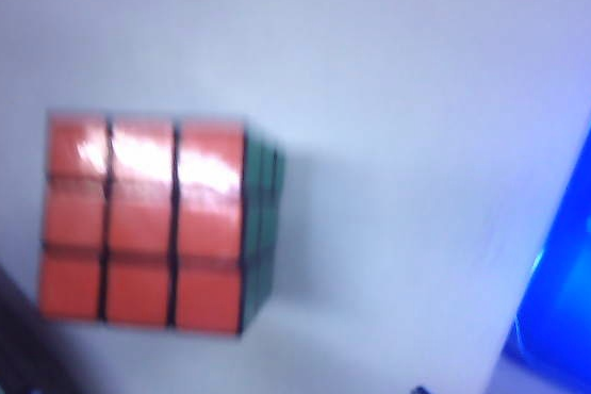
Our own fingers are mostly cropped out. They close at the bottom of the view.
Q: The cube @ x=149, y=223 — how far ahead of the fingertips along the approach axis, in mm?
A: 44
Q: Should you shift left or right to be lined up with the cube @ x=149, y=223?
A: left
